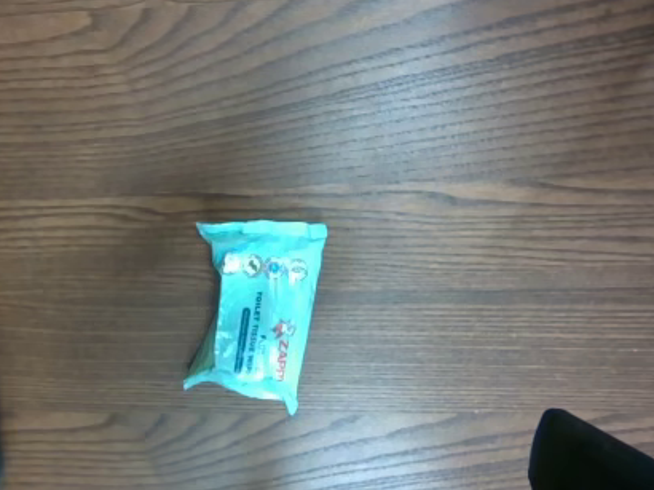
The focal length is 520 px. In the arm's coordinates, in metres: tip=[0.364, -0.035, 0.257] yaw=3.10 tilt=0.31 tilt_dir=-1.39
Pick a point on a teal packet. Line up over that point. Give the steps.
Teal packet: at (267, 252)
Going straight down, the gripper lands at: (276, 246)
Gap right in the picture ≈ -0.006 m
Gap up in the picture ≈ -0.004 m
Picture right, in the arm's axes = (cos(yaw), sin(yaw)) = (cos(3.10), sin(3.10)) = (-0.999, 0.042)
Picture up, in the arm's axes = (-sin(yaw), cos(yaw)) = (-0.042, -0.999)
Move = gap right * picture right + gap up * picture up = -0.006 * (-0.999, 0.042) + (-0.004) * (-0.042, -0.999) = (0.006, 0.004) m
New position = tip + move = (0.364, -0.035) + (0.006, 0.004) = (0.370, -0.031) m
Length of the move = sqrt(0.006^2 + 0.004^2) = 0.007 m
Lined up before moving (within 0.02 m)? 0.007 < 0.02, so yes
